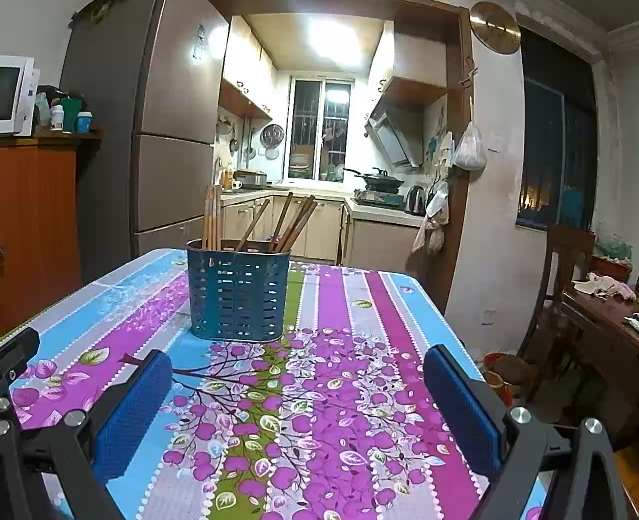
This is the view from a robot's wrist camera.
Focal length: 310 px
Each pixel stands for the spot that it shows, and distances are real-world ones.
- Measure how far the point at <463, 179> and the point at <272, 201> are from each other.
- From the point at <463, 179> to the point at <272, 201> it is 2.19 m.
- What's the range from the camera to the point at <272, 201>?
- The point at <272, 201> is at a depth of 3.25 m.
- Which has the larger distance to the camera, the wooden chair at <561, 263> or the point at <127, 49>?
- Comparing the point at <127, 49> and the wooden chair at <561, 263>, the more distant object is the wooden chair at <561, 263>.
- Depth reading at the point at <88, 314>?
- From the lens, the point at <88, 314> is about 0.44 m away.
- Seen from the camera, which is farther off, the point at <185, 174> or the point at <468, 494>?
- Of the point at <185, 174> and the point at <468, 494>, the more remote from the camera is the point at <185, 174>.
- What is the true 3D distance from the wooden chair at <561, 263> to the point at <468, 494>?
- Measured in 3D, the distance from the wooden chair at <561, 263> to the point at <468, 494> is 1.92 m.
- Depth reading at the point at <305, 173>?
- Relative to the camera, the point at <305, 173> sits at a depth of 3.79 m.
